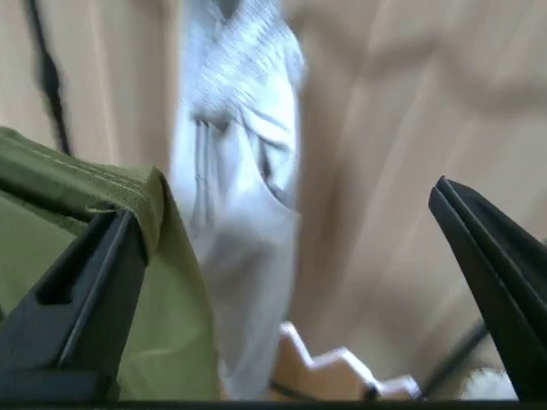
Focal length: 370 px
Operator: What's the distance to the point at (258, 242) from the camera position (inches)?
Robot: 13.5 inches
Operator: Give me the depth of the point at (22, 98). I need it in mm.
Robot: 904 millimeters
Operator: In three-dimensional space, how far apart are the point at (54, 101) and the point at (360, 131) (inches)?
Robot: 21.7 inches
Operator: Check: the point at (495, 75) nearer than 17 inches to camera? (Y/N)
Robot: N
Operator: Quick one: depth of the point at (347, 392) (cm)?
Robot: 112.5 centimeters
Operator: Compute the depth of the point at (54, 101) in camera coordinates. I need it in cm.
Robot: 62.0 centimeters
